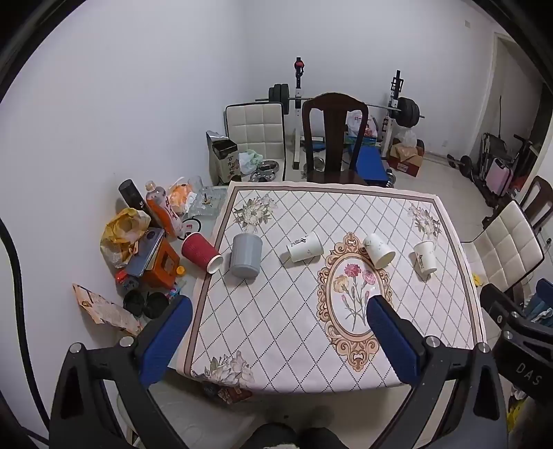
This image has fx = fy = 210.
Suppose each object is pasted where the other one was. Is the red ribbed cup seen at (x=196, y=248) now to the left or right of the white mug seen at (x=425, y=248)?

Right.

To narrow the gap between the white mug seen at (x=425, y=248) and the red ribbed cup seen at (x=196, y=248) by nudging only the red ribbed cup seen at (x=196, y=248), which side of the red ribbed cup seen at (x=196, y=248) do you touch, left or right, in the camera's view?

Left.

